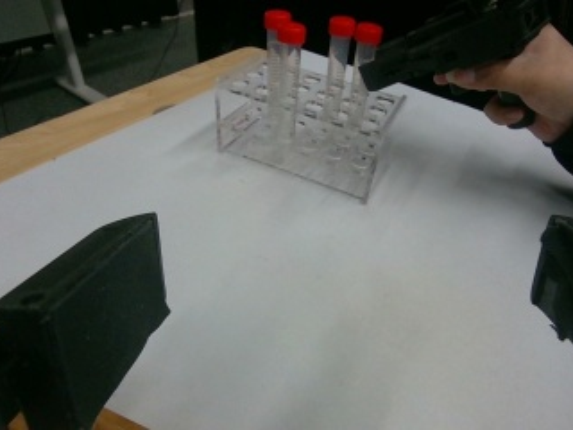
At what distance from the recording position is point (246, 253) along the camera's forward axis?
0.963ft

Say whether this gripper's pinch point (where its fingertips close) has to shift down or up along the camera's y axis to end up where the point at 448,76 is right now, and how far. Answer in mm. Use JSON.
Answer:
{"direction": "up", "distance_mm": 117}

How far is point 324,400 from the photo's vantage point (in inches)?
8.52

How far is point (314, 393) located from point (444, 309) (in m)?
0.112

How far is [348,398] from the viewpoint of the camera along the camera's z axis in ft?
0.713

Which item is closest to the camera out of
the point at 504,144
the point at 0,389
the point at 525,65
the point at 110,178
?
the point at 0,389

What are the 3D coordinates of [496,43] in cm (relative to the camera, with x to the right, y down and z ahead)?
(14.9, -12.1, 26.5)

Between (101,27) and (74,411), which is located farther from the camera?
(101,27)

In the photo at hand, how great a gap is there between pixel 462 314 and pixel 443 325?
19 mm

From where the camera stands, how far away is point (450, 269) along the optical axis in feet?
0.963

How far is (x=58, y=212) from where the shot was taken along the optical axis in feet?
1.020

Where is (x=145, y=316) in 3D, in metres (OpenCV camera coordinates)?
(-0.029, 0.021, 0.084)

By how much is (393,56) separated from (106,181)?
262 mm

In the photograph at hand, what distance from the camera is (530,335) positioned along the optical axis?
0.252 metres

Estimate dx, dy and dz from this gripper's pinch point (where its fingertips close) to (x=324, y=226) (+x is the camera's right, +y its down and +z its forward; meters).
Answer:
(0.015, 0.002, 0.208)

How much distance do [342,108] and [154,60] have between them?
77.22 inches

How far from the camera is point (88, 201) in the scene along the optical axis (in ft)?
1.057

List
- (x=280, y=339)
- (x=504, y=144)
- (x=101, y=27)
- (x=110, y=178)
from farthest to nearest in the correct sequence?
(x=101, y=27), (x=504, y=144), (x=110, y=178), (x=280, y=339)

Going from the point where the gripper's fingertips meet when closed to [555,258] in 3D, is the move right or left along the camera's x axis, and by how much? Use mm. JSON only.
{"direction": "right", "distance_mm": 39}

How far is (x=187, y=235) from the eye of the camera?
303mm

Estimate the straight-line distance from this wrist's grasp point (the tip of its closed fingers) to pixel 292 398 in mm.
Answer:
141

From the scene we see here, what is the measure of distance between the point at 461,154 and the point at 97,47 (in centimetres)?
219.4

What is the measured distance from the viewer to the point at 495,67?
0.920 feet

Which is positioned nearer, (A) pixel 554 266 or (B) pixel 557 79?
(A) pixel 554 266

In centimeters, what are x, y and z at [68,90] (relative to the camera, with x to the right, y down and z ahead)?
(-91.0, -52.2, 168.6)

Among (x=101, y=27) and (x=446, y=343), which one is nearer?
(x=446, y=343)

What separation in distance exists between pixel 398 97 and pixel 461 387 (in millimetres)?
241
